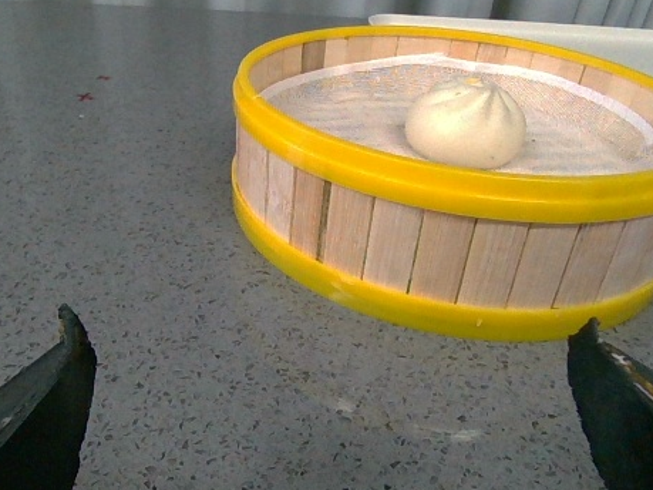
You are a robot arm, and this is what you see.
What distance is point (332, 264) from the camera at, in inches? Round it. 9
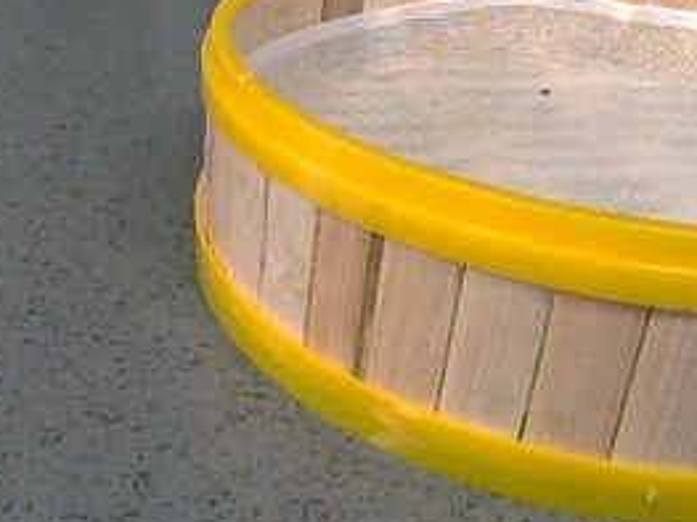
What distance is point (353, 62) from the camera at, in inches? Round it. 14
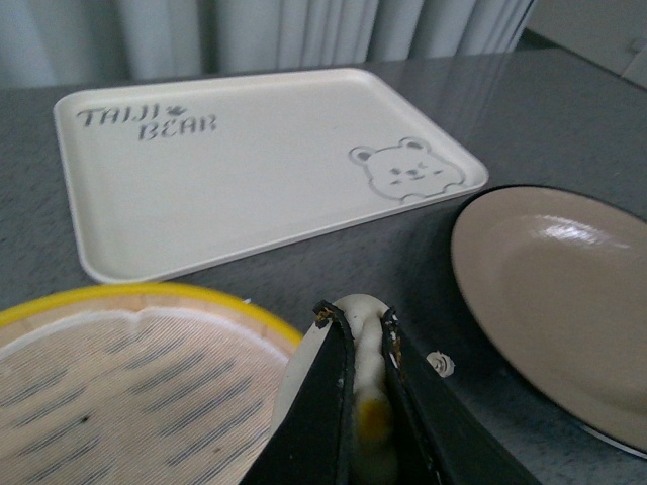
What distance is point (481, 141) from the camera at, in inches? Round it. 20
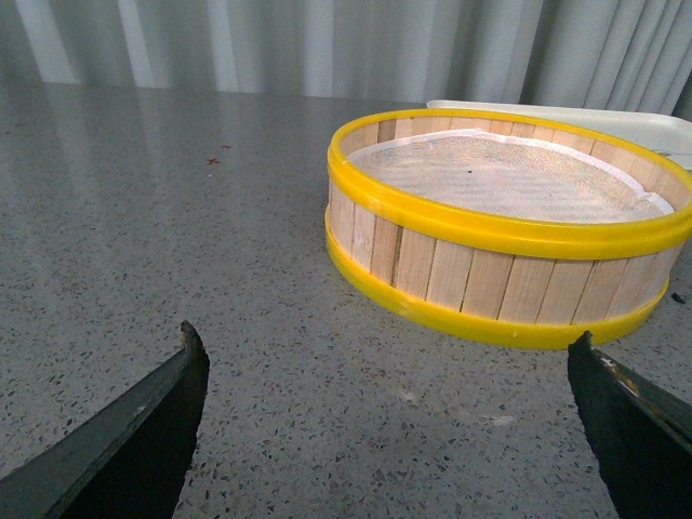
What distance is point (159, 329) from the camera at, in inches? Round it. 8
